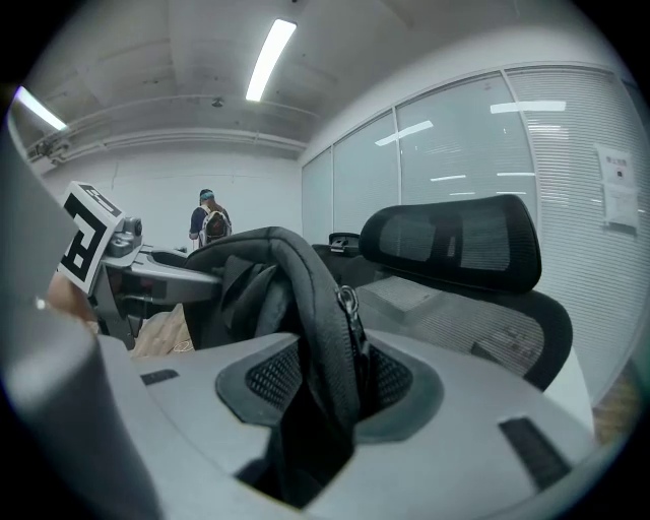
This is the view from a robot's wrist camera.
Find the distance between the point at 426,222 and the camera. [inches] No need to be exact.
approximately 12 inches
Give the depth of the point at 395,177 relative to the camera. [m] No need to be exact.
approximately 1.27 meters
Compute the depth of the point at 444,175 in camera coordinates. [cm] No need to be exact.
approximately 91 centimeters
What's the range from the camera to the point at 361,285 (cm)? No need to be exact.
approximately 43 centimeters
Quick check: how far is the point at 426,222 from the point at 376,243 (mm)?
approximately 122 millimeters
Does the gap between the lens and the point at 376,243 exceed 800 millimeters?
no
